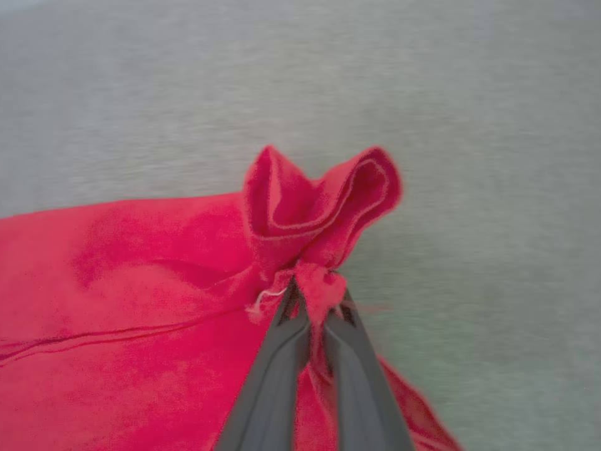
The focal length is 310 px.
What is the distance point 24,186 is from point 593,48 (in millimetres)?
417

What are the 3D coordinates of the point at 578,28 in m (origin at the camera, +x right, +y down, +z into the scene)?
(0.213, -0.151, 0.217)

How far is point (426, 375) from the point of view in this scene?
15.6 centimetres

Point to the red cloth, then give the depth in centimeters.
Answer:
(163, 282), 15.7 centimeters

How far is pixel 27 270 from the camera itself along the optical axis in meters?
0.162

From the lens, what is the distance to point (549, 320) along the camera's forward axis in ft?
0.518

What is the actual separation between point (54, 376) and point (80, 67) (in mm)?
223

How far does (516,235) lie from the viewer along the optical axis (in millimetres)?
170

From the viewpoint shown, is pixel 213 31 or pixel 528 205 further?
pixel 213 31

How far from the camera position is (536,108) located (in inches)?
7.55

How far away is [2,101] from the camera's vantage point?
240mm

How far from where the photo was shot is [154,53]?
236 mm

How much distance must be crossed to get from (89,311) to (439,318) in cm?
18.0

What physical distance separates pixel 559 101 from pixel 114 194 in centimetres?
29.7

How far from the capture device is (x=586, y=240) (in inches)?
6.55

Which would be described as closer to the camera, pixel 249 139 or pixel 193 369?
pixel 193 369

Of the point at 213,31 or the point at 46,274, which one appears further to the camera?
the point at 213,31

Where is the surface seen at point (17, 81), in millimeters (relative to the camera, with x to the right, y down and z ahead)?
(-228, -116, 246)
